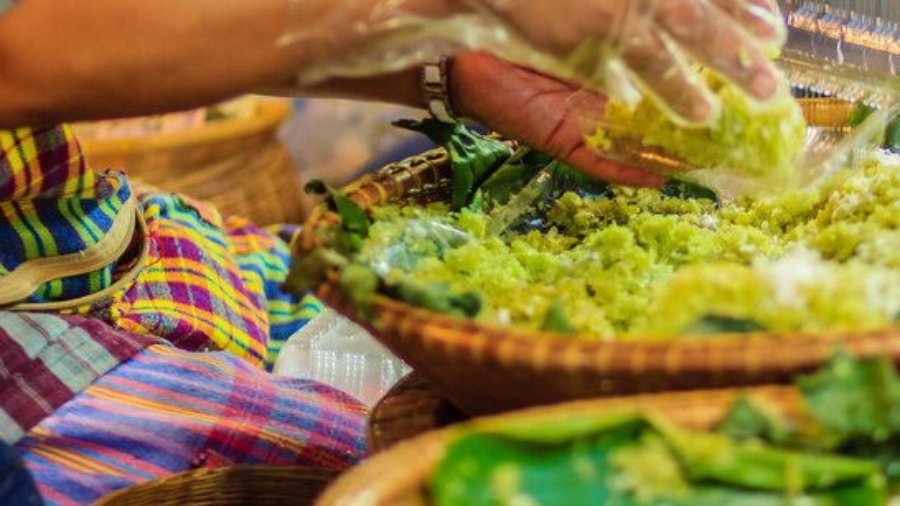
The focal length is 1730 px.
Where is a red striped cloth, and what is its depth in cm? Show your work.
Pixel: (183, 426)
Edge pixels: (18, 445), (361, 406)
Size in the image = √((361 - 18)² + (445 - 406)²) = 345 px
Actual size ≈ 24.6 cm
Distance = focal length × actual size / size in the image = 1730 × 24.6 / 345 = 123.4 cm
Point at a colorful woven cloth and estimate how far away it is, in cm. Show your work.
Pixel: (210, 284)
Edge pixels: (149, 257), (305, 322)
Size in the image = √((305 - 149)² + (322 - 257)²) = 169 px
Actual size ≈ 14.1 cm
Distance = focal length × actual size / size in the image = 1730 × 14.1 / 169 = 144.3 cm
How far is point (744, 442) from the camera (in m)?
0.88
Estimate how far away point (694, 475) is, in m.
0.86
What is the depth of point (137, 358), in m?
1.25
